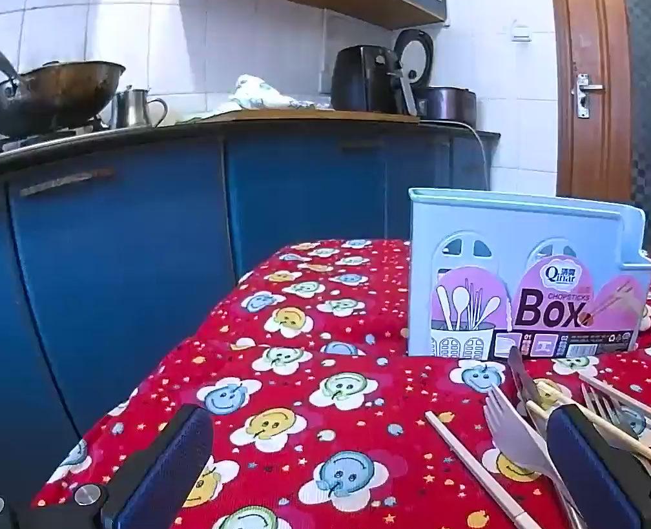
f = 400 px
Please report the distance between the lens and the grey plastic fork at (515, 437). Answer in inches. 6.2
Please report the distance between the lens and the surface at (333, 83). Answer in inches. 51.4
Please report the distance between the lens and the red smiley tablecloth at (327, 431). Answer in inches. 7.8
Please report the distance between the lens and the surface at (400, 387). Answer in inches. 9.1
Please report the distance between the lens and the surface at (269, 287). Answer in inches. 15.7
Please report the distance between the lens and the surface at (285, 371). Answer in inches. 10.3
